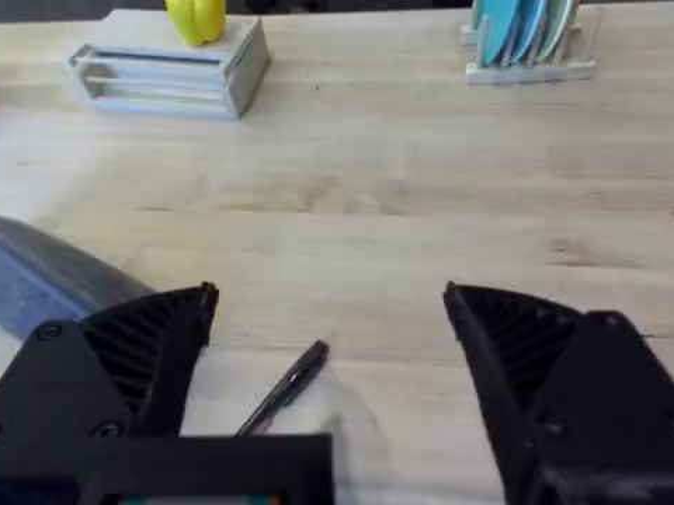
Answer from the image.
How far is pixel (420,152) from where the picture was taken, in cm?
49.4 centimetres
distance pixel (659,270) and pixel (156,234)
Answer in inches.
16.6 inches
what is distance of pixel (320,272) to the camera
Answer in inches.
17.0 inches
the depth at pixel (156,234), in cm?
46.8 centimetres
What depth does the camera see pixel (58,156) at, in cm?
53.5 centimetres
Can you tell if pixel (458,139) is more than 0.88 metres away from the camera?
no
